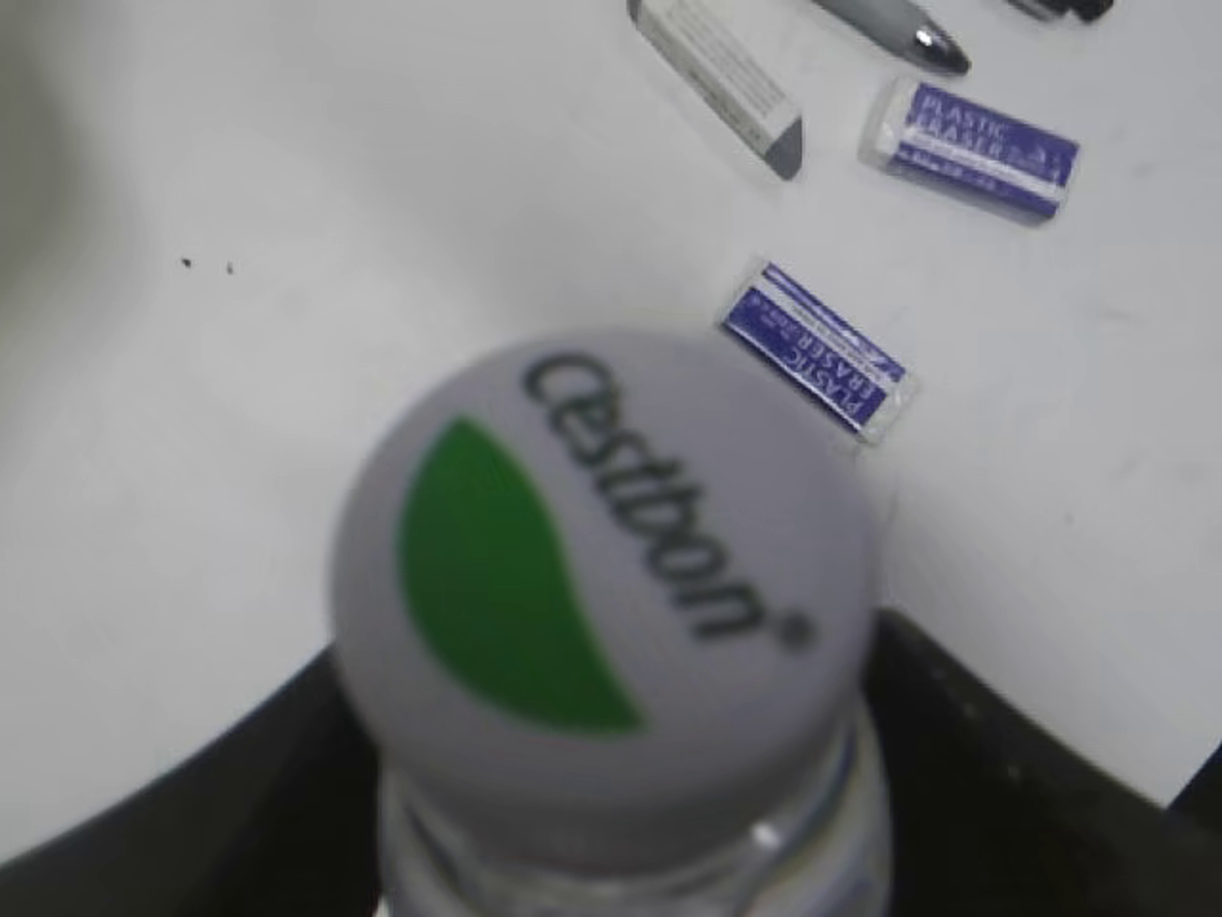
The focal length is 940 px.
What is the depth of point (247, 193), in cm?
23.9
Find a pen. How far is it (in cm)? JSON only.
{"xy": [902, 27], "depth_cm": 24.1}
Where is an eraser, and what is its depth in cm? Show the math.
Position in the image: (927, 134)
Endpoints: (873, 115), (1068, 182)
Span in the image = √((1068 − 873)² + (182 − 115)²) = 206 px
True span ≈ 5.1 cm
Distance from the camera = focal length × true span / span in the image = 940 × 5.1 / 206 = 23.3 cm
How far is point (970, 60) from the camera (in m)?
0.25
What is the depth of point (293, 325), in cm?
24.0
